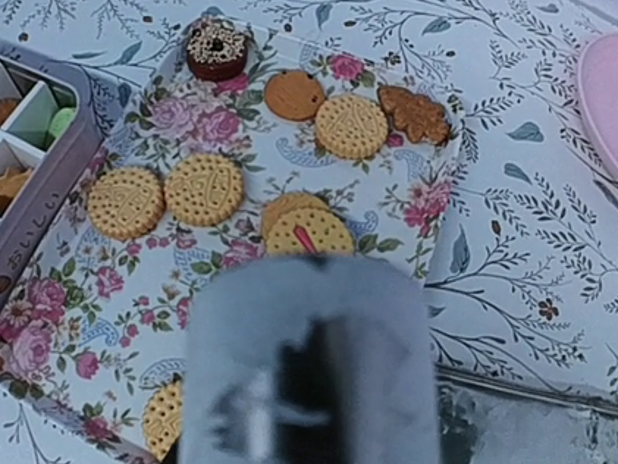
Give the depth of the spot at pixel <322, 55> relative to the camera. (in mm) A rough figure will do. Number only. 341
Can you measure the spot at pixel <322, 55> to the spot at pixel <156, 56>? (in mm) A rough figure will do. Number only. 125
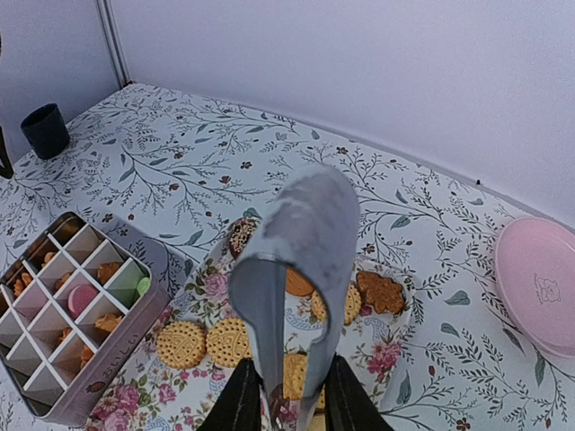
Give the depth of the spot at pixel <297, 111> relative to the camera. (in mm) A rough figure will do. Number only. 532
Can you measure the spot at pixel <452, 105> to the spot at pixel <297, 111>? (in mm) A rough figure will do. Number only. 269
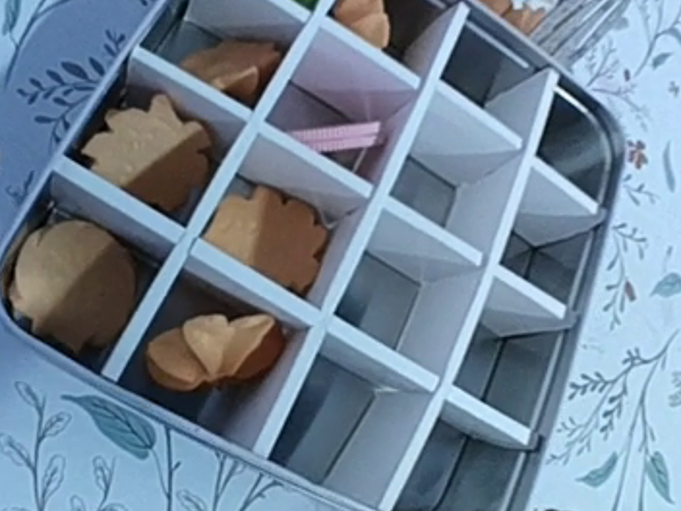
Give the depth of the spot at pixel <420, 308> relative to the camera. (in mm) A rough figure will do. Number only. 249
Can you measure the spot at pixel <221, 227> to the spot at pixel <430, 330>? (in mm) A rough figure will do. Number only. 81
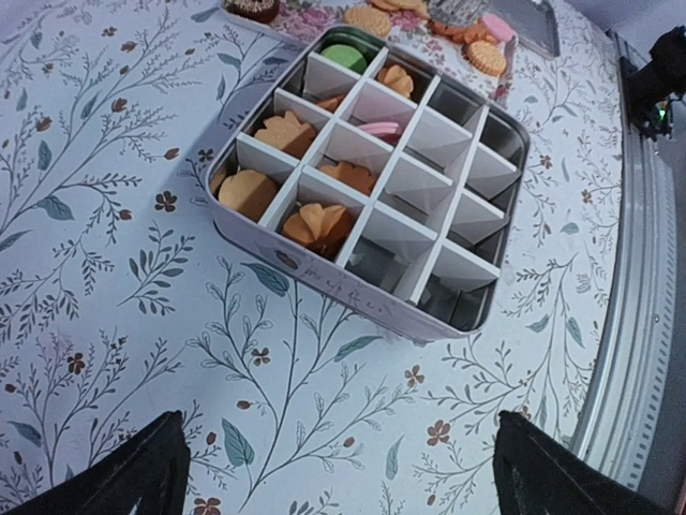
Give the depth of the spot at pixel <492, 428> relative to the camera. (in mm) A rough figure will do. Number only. 235
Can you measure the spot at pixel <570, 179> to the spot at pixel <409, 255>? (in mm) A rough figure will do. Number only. 229
